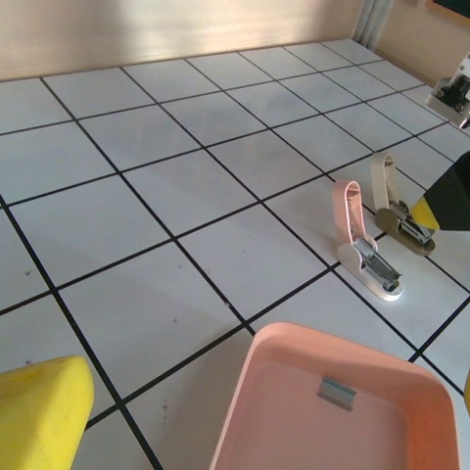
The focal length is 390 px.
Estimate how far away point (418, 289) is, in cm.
35.6
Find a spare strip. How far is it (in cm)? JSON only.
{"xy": [336, 393], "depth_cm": 26.7}
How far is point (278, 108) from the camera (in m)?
0.53
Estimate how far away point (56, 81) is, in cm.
45.8
